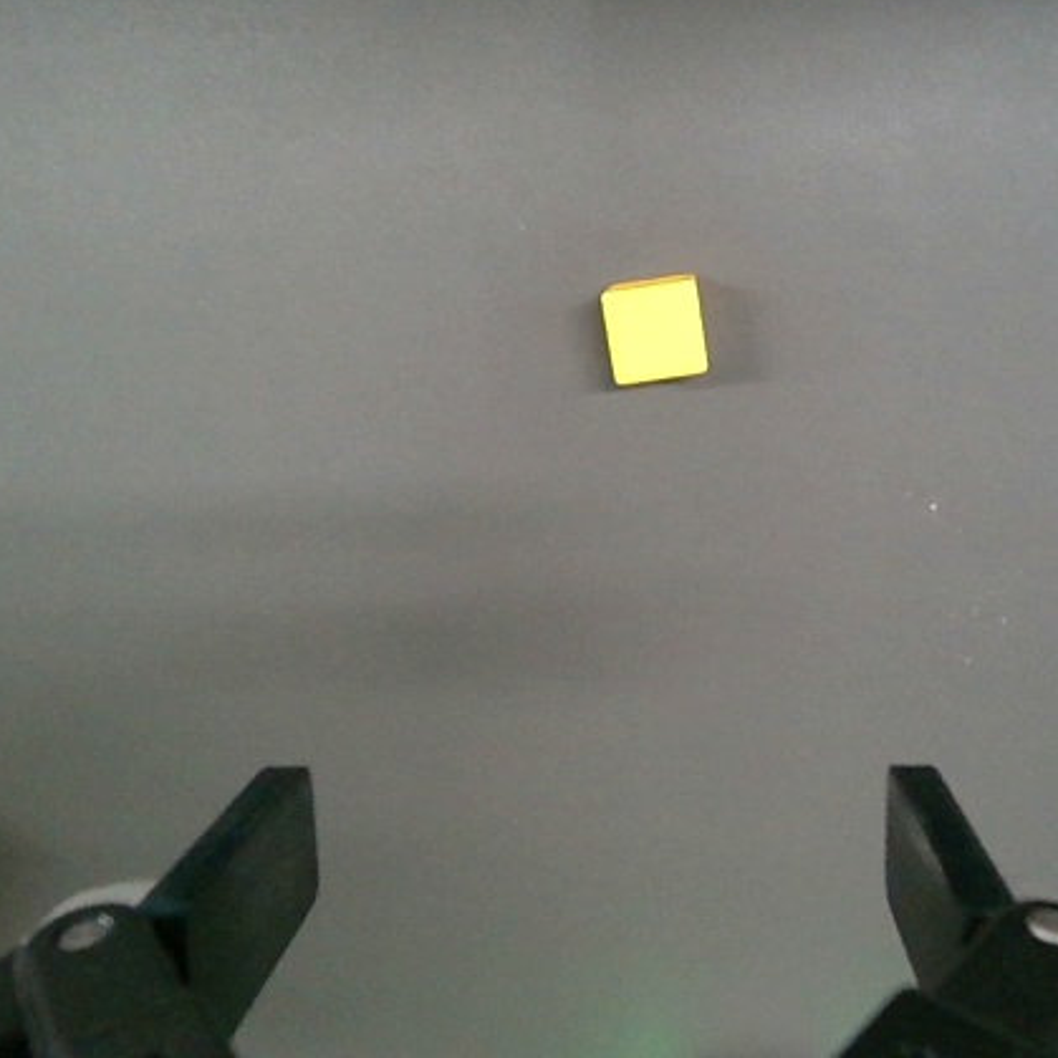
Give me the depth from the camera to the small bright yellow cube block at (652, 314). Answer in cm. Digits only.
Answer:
51.6
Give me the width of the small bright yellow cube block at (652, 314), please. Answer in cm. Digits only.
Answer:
5.1
